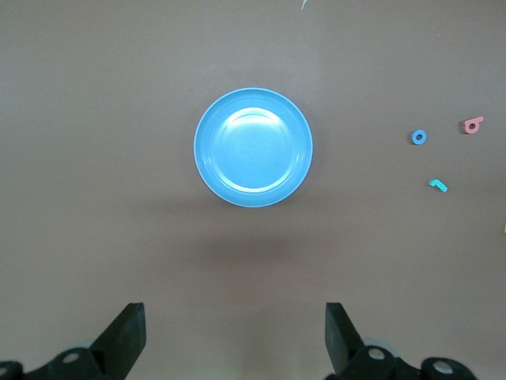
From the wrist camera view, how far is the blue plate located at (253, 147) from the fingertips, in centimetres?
~39.0 centimetres
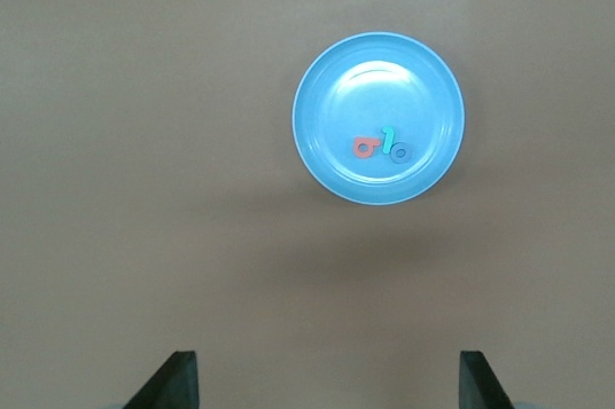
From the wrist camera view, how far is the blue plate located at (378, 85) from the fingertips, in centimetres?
~40.4 centimetres
